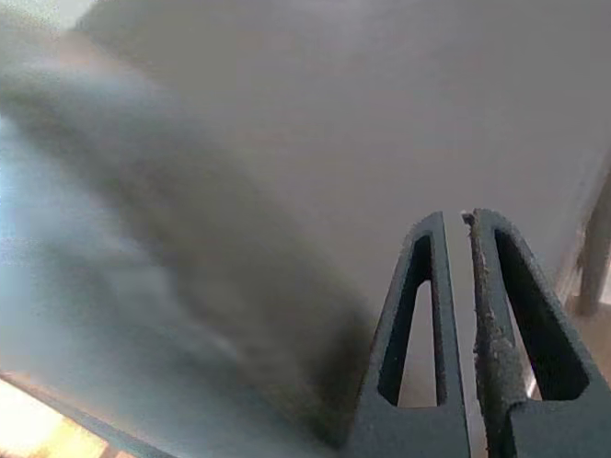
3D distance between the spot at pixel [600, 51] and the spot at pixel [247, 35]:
22.0 cm
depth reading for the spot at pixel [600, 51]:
31.1 cm
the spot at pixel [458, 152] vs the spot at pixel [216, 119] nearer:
The spot at pixel [458, 152]
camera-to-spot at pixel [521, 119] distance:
29.9 cm
